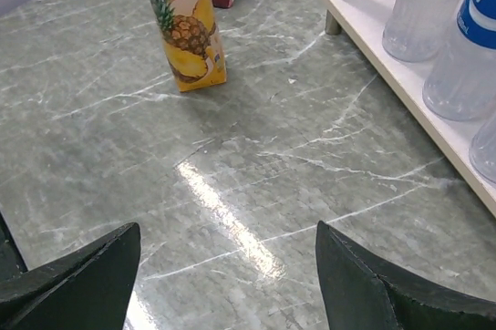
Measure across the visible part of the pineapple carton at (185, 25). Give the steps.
Physical size ≈ 6.5 cm
Opposite edges: (160, 32), (213, 18)
Size in pixels = √((213 - 160)² + (32 - 18)²) = 55 px
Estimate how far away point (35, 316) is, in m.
0.074
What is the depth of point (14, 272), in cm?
41.7
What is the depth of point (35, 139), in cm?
51.2
